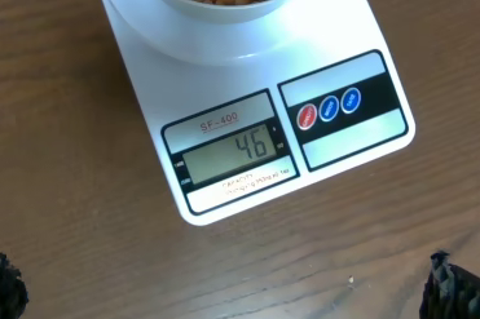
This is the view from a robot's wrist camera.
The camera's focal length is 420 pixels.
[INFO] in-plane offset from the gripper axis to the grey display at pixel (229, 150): 0.2 centimetres right, 4.2 centimetres down
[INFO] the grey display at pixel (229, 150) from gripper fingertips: 15.5 centimetres
